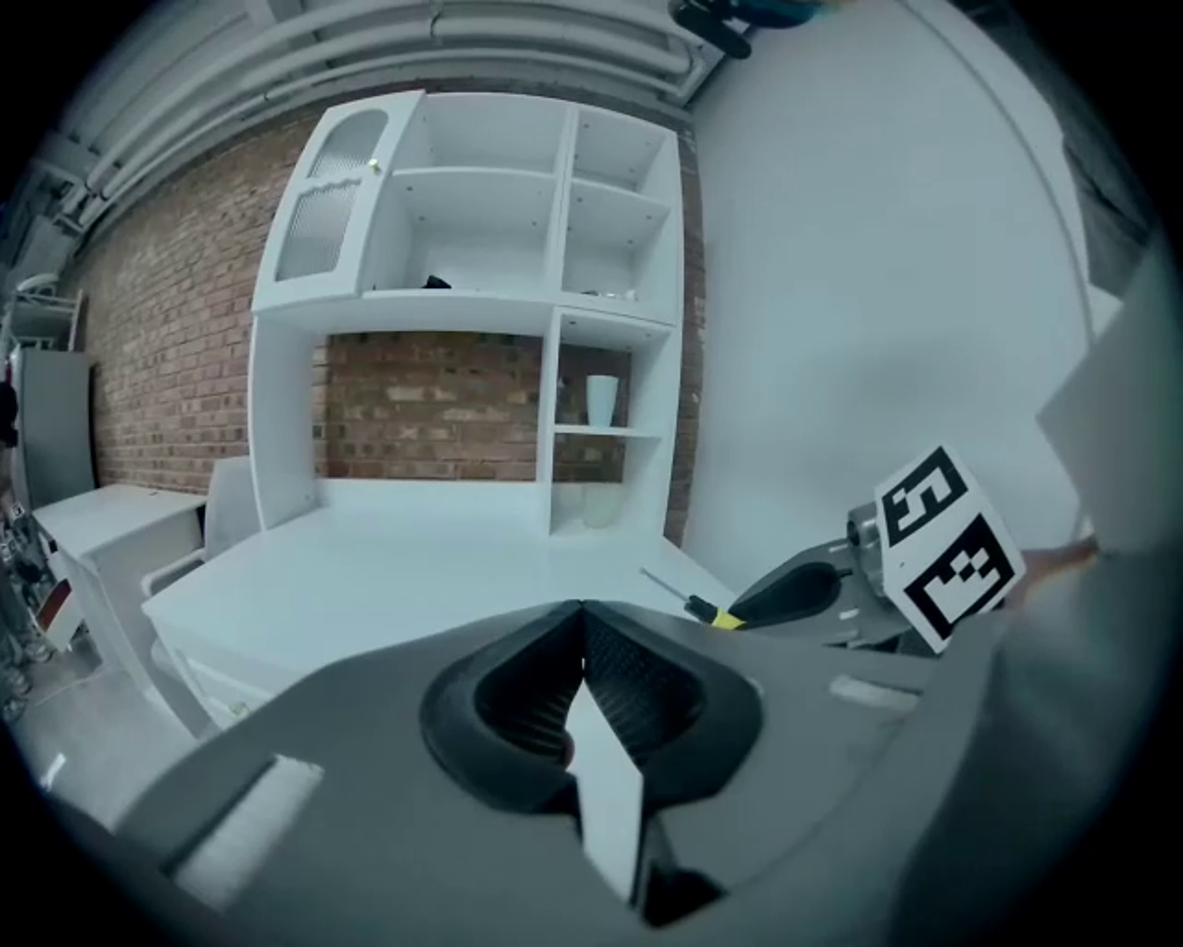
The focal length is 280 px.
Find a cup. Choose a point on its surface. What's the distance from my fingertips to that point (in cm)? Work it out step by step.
Where the fingertips would meet: pixel (607, 597), depth ≈ 11.0 cm
Cup: pixel (603, 396), depth ≈ 67.7 cm
Ahead = object depth - fingertip depth = 67.7 - 11.0 = 56.7 cm
Right of the fingertips ≈ 2.9 cm
Down from the fingertips ≈ -23.4 cm
Total distance = √(ahead² + right² + down²) = √(56.7² + 2.9² + (-23.4)²) = 61.4 cm
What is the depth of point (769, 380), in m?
0.71
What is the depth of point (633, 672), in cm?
7.6
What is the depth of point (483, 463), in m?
0.85
